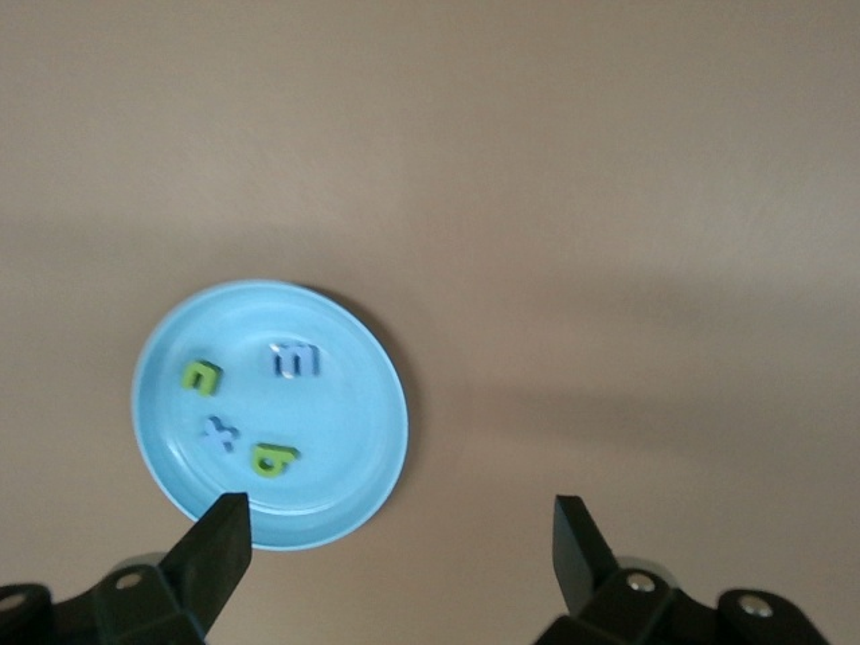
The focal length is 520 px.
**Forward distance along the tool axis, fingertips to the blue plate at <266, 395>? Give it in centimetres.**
22.4cm.

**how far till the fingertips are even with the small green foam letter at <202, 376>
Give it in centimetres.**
22.5cm.

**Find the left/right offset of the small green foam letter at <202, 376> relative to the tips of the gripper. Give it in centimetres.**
16.4cm to the left.

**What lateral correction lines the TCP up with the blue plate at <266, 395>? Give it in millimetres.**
115mm to the left.

